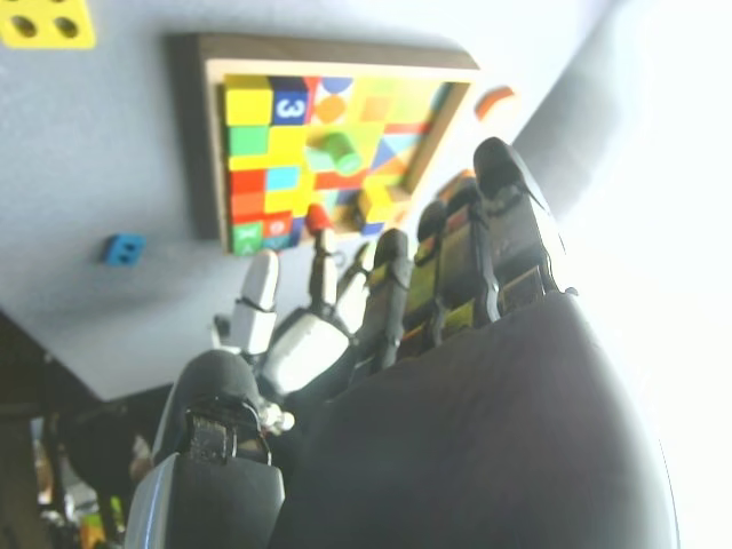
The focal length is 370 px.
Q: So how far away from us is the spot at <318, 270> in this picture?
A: Close to 29.5 centimetres.
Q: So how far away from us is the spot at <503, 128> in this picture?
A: Close to 36.8 centimetres.
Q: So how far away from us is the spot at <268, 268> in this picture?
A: Close to 27.0 centimetres.
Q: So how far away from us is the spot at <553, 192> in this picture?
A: Close to 47.3 centimetres.
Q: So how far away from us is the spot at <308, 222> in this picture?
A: Close to 32.3 centimetres.
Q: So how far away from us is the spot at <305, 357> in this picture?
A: Close to 29.0 centimetres.
